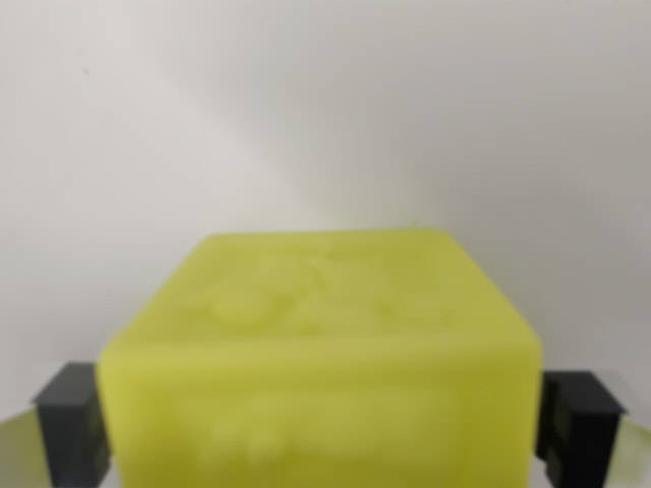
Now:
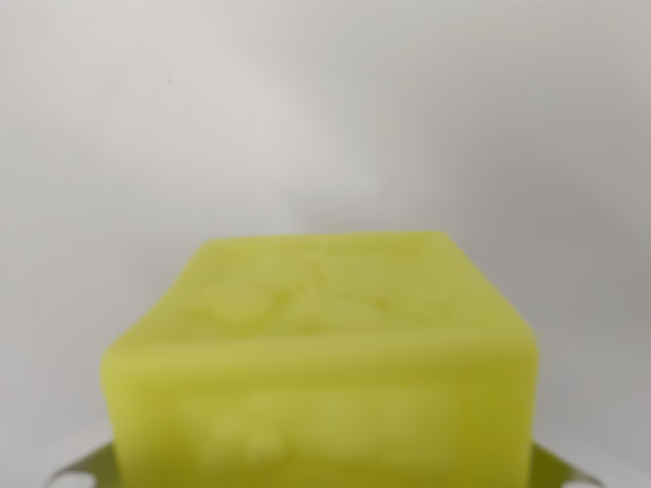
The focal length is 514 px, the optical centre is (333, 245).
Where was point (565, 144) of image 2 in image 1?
out of view
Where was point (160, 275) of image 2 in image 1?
[82, 352]
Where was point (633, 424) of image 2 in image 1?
out of view
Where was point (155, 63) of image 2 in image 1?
[62, 45]
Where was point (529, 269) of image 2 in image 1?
[616, 345]
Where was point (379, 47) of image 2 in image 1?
[402, 19]
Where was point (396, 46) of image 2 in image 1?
[427, 17]
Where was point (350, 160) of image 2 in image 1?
[357, 188]
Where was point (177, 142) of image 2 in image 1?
[100, 163]
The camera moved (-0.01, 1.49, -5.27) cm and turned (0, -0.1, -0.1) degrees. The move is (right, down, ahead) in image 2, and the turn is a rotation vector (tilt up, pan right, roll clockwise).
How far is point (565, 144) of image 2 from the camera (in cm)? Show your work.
Match in image 1: out of view, so can't triangulate
Estimated depth ≈ 16.1 cm
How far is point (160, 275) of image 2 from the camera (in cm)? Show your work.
Match in image 1: (82, 352)
Lens distortion: small
Corrected for the turn = (82, 352) rotated by (0, 0.1, 0.1) degrees = (83, 351)
Shift in x = 83 - 160 = -77 px
Pixels from centre = 83 - 333 = -250 px
Depth = (focal length · move right - pixels from centre · move ahead) / shift = (514 · (-0.01) - (-250) · (-5.27)) / (-77) = (-5.14 - 1317.5) / (-77) = -1322.64 / (-77) = 17.2 cm
